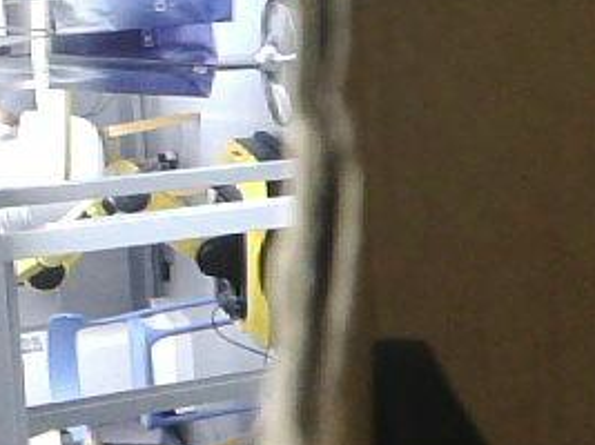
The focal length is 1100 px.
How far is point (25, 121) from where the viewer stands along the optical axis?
3.741 m

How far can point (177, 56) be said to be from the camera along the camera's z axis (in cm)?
229.9

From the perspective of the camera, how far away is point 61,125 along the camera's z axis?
3.733 m

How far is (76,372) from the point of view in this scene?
12.898 ft

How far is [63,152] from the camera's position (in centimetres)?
372.6

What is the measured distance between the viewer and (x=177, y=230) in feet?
6.302

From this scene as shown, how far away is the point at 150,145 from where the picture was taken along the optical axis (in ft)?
13.735

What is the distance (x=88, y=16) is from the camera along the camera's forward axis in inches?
87.35

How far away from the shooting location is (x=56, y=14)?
221.1cm
